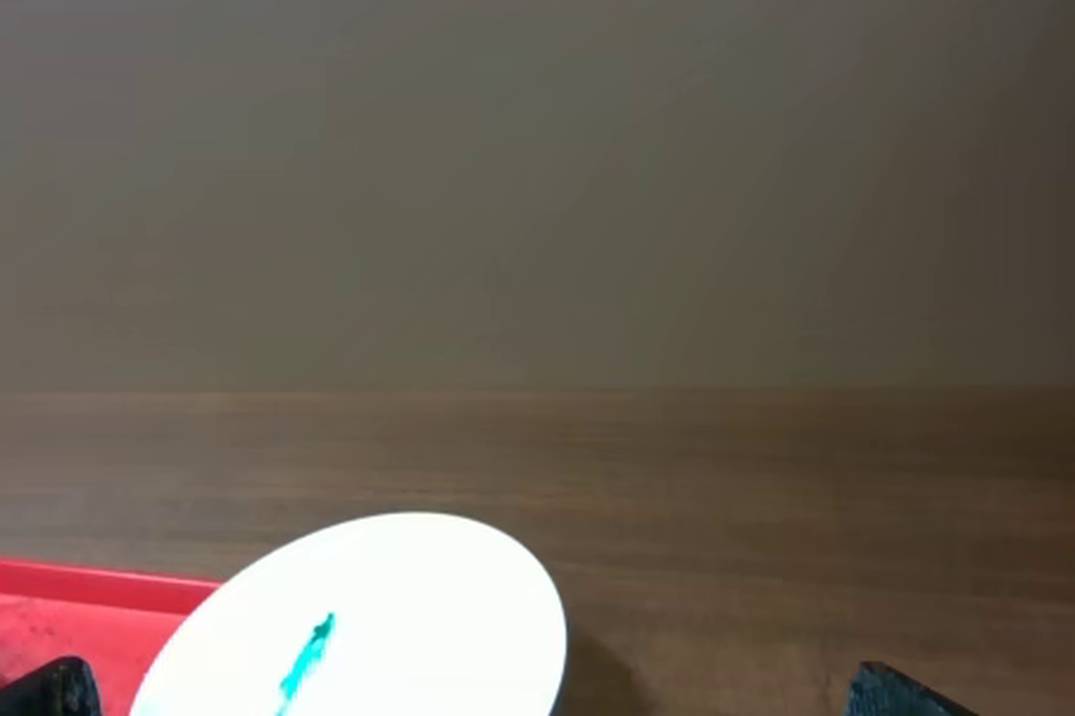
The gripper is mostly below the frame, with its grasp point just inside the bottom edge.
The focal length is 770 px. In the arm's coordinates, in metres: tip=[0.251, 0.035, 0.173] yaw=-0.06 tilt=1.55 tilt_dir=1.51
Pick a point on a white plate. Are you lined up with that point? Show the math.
White plate: pixel (417, 714)
Spot straight below the gripper: below the picture
Offset right in the picture ≈ -0.038 m
Offset up in the picture ≈ 0.159 m
Picture right, in the arm's axes = (cos(yaw), sin(yaw)) = (cos(-0.06), sin(-0.06)) = (0.998, -0.060)
Picture up, in the arm's axes = (-sin(yaw), cos(yaw)) = (0.060, 0.998)
Move = offset right · picture right + offset up · picture up = -0.038 · (0.998, -0.060) + 0.159 · (0.060, 0.998) = (-0.028, 0.161) m
Goal = tip + move = (0.251, 0.035) + (-0.028, 0.161) = (0.223, 0.196) m
Length of the move = √((-0.028)² + 0.161²) = 0.163 m
Lined up (within 0.02 m)? 0.163 ≥ 0.02, so no
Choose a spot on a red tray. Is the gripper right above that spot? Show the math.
Red tray: pixel (41, 610)
Spot straight below the gripper: below the picture
Offset right in the picture ≈ -0.255 m
Offset up in the picture ≈ 0.261 m
Picture right, in the arm's axes = (cos(yaw), sin(yaw)) = (cos(-0.06), sin(-0.06)) = (0.998, -0.060)
Picture up, in the arm's axes = (-sin(yaw), cos(yaw)) = (0.060, 0.998)
Move = offset right · picture right + offset up · picture up = -0.255 · (0.998, -0.060) + 0.261 · (0.060, 0.998) = (-0.239, 0.276) m
Goal = tip + move = (0.251, 0.035) + (-0.239, 0.276) = (0.012, 0.311) m
Length of the move = √((-0.239)² + 0.276²) = 0.365 m
Lined up (within 0.02 m)? 0.365 ≥ 0.02, so no
